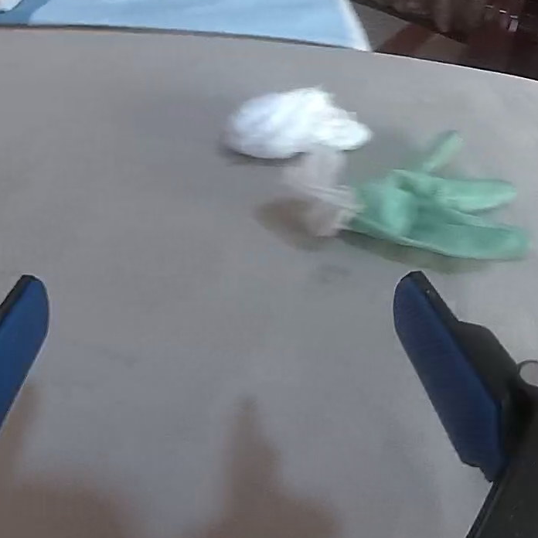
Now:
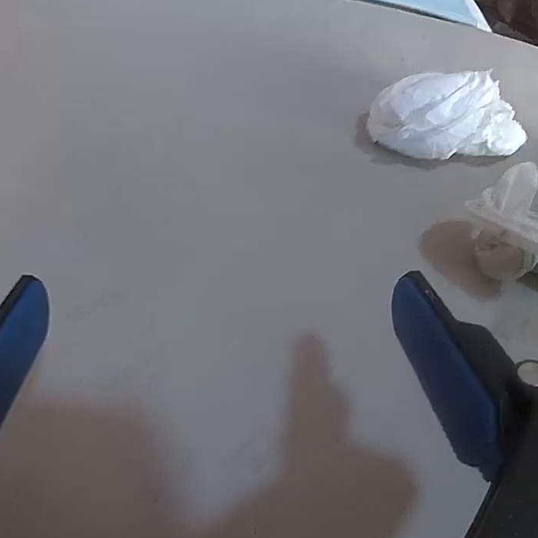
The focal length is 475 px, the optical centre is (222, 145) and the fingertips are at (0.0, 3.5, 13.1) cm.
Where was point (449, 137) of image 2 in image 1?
[286, 140]
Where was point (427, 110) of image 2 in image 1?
[260, 122]
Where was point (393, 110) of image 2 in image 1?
[238, 126]
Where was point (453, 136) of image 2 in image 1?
[290, 139]
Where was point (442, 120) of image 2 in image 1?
[275, 128]
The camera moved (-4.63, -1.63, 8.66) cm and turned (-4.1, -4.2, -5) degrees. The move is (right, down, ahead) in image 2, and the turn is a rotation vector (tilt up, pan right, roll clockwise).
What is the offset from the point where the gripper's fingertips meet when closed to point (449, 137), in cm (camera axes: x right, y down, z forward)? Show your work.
In image 1: (286, 140)
Lens distortion: too large to triangulate
Depth by eye ≈ 20.4 cm
Right of the camera ≈ 10.6 cm
Down from the camera ≈ -0.4 cm
Offset = (right, down, depth) - fingertips = (10.6, -0.4, 20.4) - (0.0, 3.5, 13.1) = (10.6, -3.9, 7.3) cm
Is that point where the fingertips would close? no
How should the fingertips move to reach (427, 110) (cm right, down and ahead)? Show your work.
In image 1: (260, 122)
Lens distortion: too large to triangulate
Depth by eye ≈ 19.9 cm
Right of the camera ≈ 9.2 cm
Down from the camera ≈ -1.6 cm
Offset = (right, down, depth) - fingertips = (9.2, -1.6, 19.9) - (0.0, 3.5, 13.1) = (9.2, -5.1, 6.8) cm
Is that point where the fingertips would close? no
